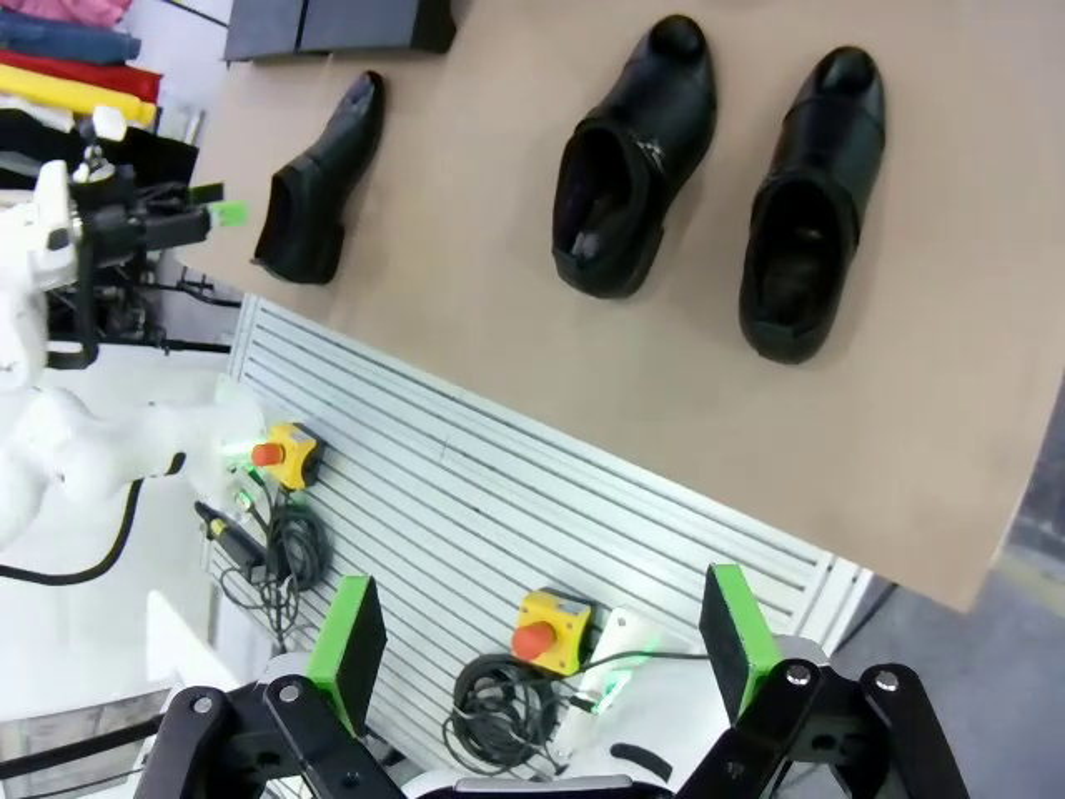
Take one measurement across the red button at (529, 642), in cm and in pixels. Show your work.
Physical span ≈ 4.9 cm
Edge pixels: (512, 648), (555, 634)
Apparent span = √((555 − 512)² + (648 − 634)²) = 45 px
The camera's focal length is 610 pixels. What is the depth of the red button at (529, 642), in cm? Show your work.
Depth = focal length × physical span ÷ apparent span = 610 × 4.9 ÷ 45 = 66.4 cm
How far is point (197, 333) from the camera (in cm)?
238.3
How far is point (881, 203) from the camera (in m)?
0.409
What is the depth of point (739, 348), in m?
0.474
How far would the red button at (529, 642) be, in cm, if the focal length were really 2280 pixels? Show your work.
Depth = focal length × physical span ÷ apparent span = 2280 × 4.9 ÷ 45 = 248.3 cm
